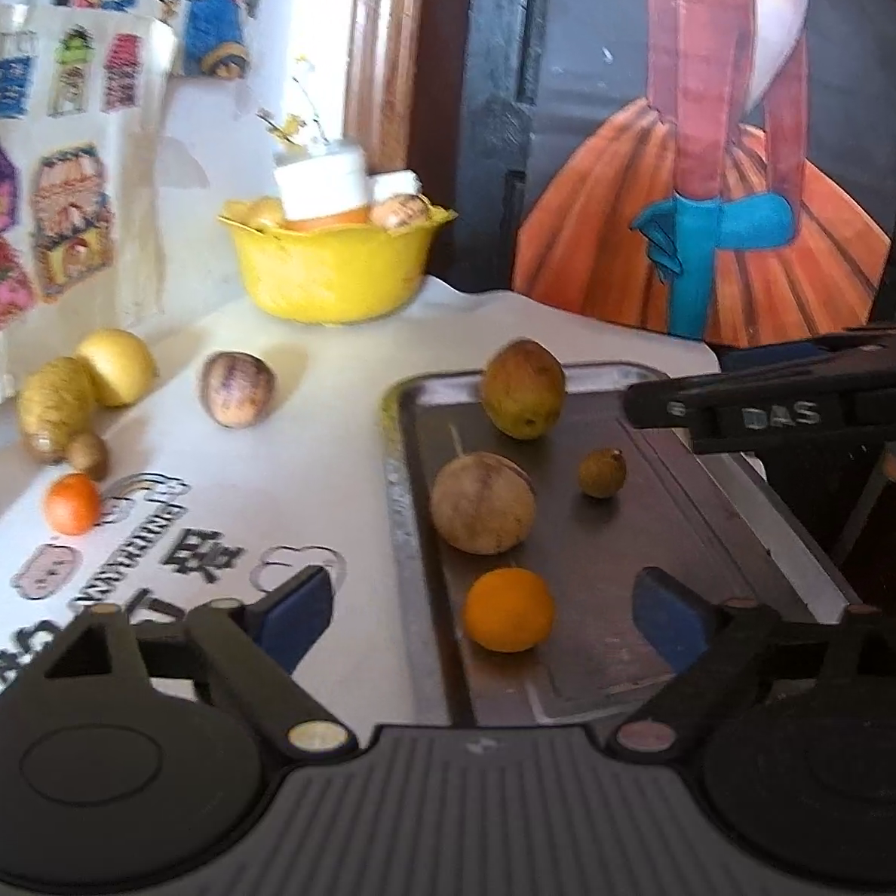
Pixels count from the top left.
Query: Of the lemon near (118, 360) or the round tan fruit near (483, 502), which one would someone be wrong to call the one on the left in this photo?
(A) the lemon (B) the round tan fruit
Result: B
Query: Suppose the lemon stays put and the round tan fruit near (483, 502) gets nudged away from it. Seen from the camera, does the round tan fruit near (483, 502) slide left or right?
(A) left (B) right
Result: B
